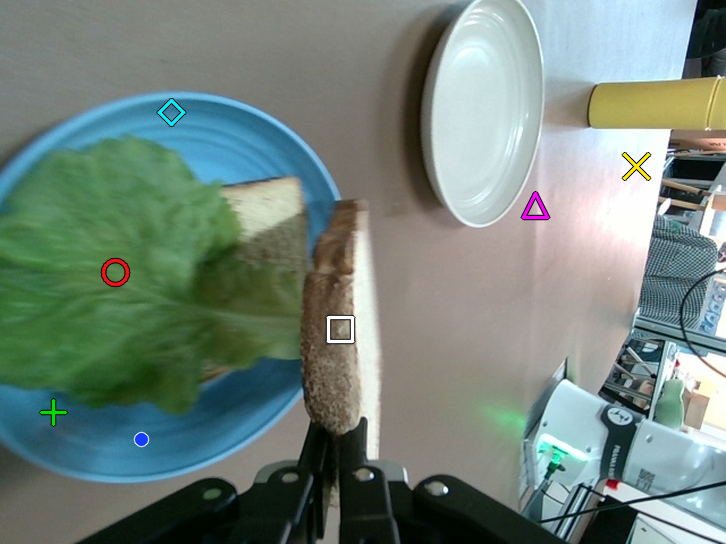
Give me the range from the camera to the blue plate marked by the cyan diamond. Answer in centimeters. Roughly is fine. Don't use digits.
Twenty-one centimetres.
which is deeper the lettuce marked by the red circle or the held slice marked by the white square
The lettuce.
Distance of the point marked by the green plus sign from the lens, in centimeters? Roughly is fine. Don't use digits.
Twenty centimetres.
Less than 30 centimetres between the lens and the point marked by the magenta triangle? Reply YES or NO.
NO.
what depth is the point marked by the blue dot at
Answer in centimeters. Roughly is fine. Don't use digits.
Twenty-four centimetres.
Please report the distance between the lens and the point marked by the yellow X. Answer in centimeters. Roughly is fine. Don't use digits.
Ninety-six centimetres.
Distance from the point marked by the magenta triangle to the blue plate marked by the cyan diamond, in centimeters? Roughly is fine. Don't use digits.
Fifty centimetres.
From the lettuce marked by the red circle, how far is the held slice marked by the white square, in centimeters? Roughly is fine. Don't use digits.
Twelve centimetres.
